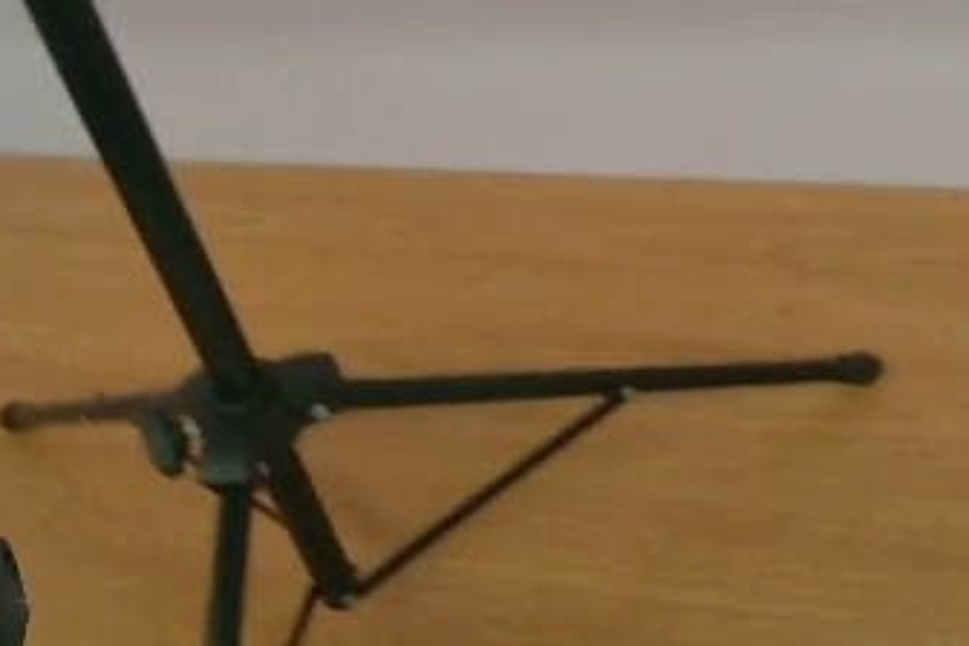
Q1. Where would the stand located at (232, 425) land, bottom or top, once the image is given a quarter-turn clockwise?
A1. top

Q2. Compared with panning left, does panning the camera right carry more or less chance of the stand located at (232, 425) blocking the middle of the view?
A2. less

